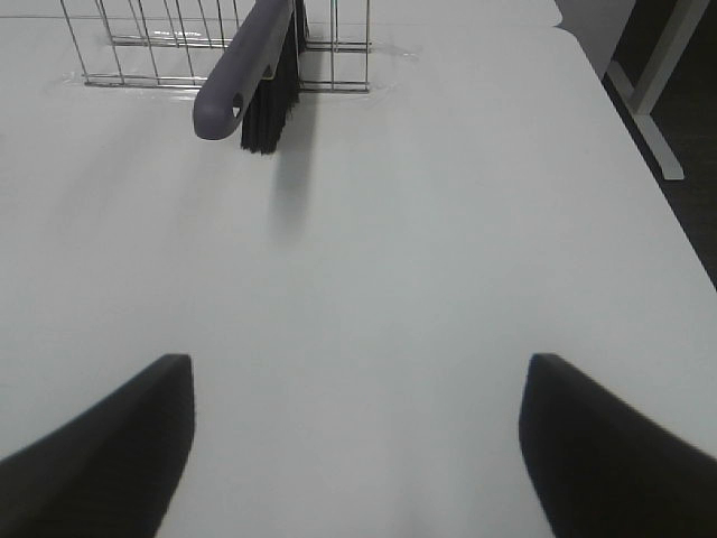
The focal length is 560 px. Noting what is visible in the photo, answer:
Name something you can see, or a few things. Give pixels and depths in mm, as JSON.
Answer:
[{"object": "brush", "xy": [240, 79], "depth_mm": 384}]

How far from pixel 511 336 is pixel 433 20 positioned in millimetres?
457

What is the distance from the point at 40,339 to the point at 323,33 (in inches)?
18.22

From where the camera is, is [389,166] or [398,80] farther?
[398,80]

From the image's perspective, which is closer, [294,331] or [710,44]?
[294,331]

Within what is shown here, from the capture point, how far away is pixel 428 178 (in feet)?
1.690

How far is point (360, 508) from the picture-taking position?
328 mm

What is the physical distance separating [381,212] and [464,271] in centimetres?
9.1

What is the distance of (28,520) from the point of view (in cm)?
6.2

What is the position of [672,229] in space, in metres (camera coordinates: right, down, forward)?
(0.268, -0.017, 0.482)

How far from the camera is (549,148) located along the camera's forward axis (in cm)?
54.7

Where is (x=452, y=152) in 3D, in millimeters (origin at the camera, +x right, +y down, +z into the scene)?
(90, -93, 540)

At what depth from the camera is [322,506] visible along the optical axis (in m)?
0.329

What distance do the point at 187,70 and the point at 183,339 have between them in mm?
344

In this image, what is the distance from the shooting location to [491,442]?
355 millimetres

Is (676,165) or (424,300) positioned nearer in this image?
(424,300)

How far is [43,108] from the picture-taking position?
564mm

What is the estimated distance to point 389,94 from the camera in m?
0.599
